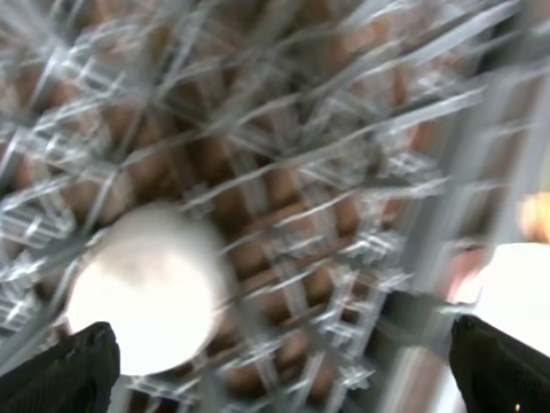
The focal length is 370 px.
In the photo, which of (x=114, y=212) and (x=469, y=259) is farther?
(x=114, y=212)

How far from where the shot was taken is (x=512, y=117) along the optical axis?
22.7cm

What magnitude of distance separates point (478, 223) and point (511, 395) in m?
0.177

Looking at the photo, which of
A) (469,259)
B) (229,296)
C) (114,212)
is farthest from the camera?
(229,296)

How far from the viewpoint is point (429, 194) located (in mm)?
269

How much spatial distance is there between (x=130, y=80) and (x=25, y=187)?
9.1cm

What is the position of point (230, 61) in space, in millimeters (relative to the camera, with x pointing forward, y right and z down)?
(248, -29, -97)

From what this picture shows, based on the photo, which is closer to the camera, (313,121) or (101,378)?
(101,378)

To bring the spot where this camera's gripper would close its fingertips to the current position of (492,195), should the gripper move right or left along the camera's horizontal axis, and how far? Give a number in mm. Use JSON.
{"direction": "right", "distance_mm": 128}

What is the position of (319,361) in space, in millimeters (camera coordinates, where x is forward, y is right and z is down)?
(280, 33, 117)

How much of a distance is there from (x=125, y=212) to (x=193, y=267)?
0.369ft

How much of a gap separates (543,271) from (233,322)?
0.231 m

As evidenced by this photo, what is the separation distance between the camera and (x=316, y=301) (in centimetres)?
27.8

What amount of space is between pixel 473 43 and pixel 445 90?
0.045 meters

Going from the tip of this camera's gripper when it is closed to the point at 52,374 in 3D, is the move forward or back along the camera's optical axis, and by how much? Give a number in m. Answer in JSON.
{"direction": "back", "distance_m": 0.025}

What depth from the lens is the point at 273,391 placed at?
26.2 cm

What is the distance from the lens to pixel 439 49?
11.49 inches

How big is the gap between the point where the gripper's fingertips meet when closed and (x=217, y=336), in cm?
18.2

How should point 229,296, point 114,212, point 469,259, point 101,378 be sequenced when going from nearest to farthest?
1. point 101,378
2. point 469,259
3. point 114,212
4. point 229,296

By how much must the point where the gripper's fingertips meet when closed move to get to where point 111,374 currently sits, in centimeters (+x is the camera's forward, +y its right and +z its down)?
(-0.2, -4.1, 0.8)

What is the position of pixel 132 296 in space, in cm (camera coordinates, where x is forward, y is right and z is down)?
(14.7, -5.6, 3.6)

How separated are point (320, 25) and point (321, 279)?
0.602ft

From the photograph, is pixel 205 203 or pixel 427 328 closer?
pixel 427 328

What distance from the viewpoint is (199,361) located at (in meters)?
0.257

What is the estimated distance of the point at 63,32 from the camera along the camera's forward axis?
22.4cm

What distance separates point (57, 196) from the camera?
22.9 cm

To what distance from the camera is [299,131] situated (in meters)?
0.264
